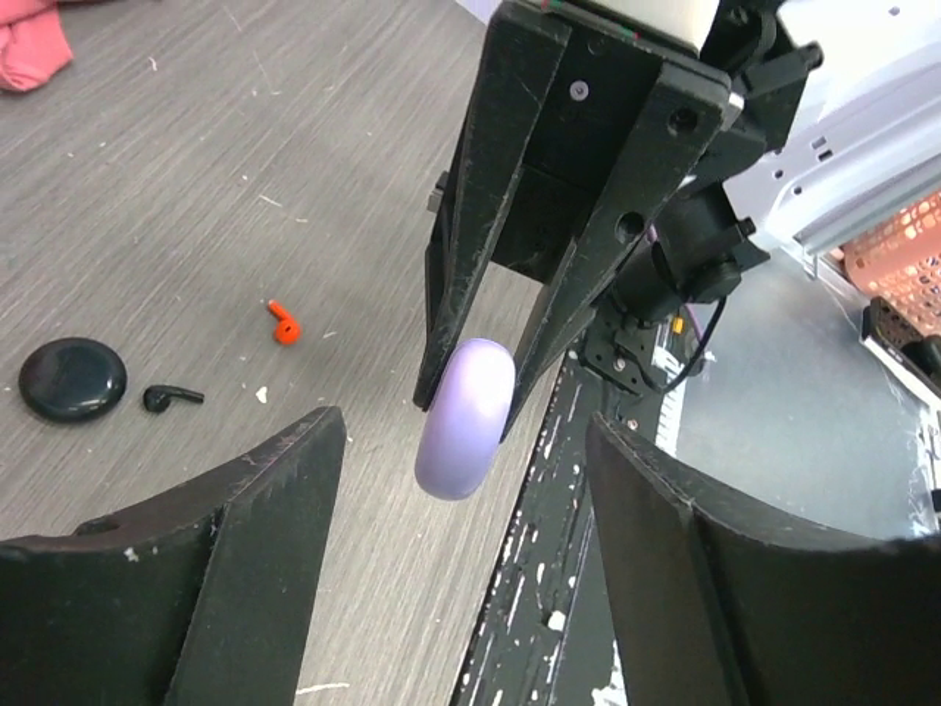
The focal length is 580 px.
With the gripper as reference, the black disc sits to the left.
